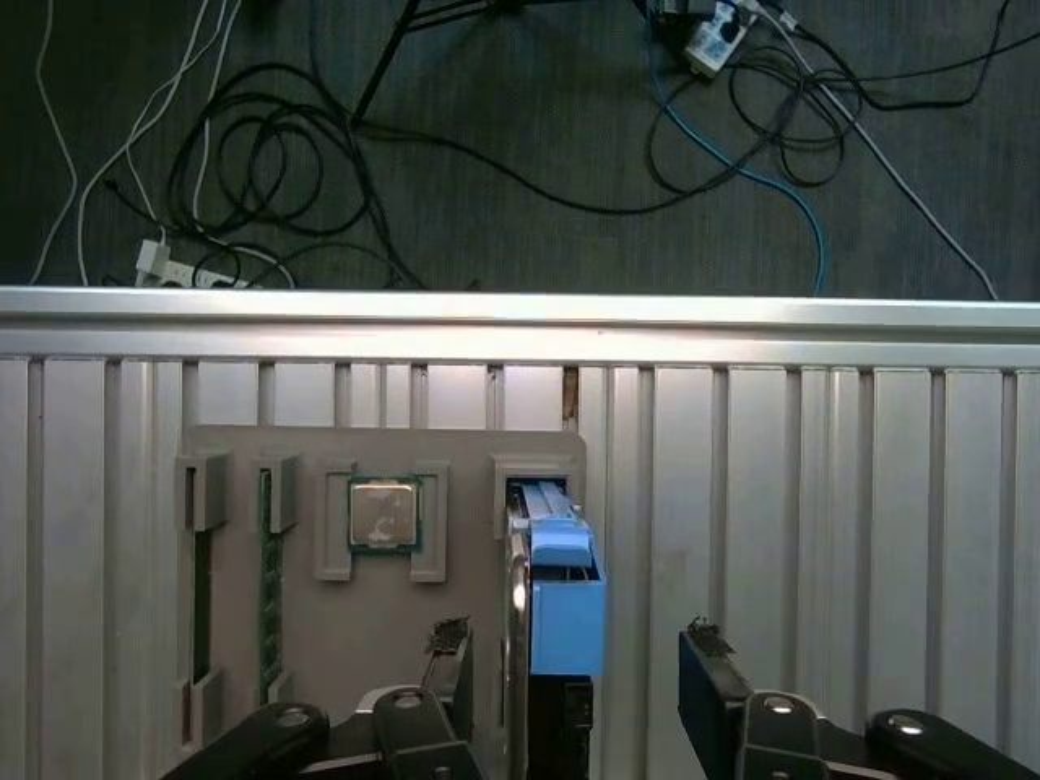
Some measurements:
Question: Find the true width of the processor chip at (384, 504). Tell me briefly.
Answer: Around 3.3 cm across.

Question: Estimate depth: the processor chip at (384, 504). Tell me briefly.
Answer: Close to 31.4 cm.

